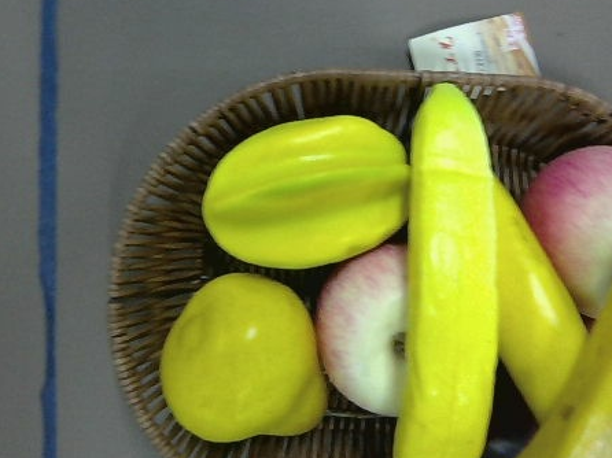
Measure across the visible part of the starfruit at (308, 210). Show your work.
Real size ≈ 7.2 cm
Opposite edges: (294, 121), (318, 265)
Size in the image = √((318 − 294)² + (265 − 121)²) = 146 px
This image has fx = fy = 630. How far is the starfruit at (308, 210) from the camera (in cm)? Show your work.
Depth = focal length × real size ÷ size in the image = 630 × 7.2 ÷ 146 = 31.1 cm
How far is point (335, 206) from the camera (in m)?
0.30
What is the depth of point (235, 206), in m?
0.30
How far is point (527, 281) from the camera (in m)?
0.28
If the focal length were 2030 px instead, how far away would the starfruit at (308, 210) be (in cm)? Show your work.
Depth = focal length × real size ÷ size in the image = 2030 × 7.2 ÷ 146 = 100.1 cm
